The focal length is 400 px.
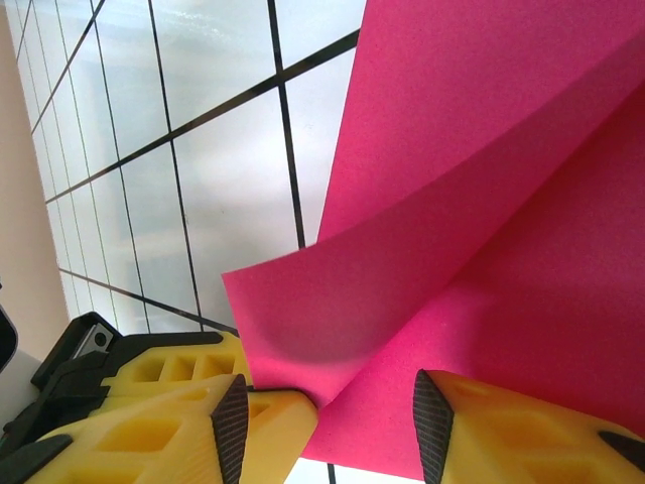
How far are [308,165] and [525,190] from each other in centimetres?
7.0

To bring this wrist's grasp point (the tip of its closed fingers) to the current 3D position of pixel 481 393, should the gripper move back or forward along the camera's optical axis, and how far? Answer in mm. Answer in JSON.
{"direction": "back", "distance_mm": 17}

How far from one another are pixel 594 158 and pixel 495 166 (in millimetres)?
17

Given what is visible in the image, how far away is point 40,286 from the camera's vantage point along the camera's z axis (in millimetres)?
609

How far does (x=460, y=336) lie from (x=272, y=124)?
9.4 cm

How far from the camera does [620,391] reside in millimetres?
75

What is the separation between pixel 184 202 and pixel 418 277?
153mm

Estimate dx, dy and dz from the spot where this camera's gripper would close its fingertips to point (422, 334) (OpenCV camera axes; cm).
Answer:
(2.4, -1.1, 1.1)

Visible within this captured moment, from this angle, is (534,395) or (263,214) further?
(263,214)

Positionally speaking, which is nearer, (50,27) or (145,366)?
(145,366)

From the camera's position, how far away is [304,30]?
12.1cm

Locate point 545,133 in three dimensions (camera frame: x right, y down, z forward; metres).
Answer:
(0.042, -0.021, 0.074)

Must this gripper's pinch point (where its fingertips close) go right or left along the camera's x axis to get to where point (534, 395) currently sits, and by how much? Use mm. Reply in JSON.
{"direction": "right", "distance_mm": 45}

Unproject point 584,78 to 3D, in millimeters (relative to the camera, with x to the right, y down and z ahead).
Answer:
(46, -29, 69)

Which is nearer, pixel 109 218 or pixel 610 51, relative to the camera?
pixel 610 51

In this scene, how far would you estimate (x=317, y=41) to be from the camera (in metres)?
0.117

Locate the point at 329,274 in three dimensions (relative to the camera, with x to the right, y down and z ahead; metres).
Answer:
(0.002, 0.007, 0.099)

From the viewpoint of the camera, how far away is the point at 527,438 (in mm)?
69

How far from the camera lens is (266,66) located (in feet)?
0.451

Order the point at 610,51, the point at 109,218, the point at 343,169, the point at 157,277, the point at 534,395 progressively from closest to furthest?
the point at 610,51 → the point at 534,395 → the point at 343,169 → the point at 157,277 → the point at 109,218

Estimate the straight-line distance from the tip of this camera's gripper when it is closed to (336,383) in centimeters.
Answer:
2.3

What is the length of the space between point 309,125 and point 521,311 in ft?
0.267

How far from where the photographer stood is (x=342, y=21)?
109 mm

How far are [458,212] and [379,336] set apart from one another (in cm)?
3.8

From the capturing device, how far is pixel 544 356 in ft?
0.275

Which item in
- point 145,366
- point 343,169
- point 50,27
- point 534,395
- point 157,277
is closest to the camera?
point 534,395

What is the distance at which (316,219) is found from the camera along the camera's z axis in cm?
13.2
